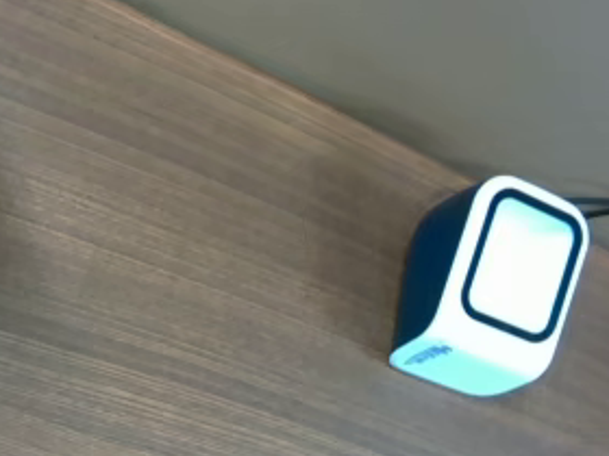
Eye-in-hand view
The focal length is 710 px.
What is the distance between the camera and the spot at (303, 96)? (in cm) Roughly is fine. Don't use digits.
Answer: fifty-three centimetres
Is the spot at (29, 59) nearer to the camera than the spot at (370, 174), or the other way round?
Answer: the spot at (29, 59)
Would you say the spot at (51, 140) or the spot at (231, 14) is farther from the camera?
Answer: the spot at (231, 14)
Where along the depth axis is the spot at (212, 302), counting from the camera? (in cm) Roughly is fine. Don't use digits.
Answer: forty-four centimetres
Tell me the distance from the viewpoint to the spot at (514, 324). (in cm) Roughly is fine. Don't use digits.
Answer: forty-six centimetres
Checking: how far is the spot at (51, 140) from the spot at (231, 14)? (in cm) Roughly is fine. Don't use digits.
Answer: fifteen centimetres
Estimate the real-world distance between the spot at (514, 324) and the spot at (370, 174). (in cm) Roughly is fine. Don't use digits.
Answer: fifteen centimetres
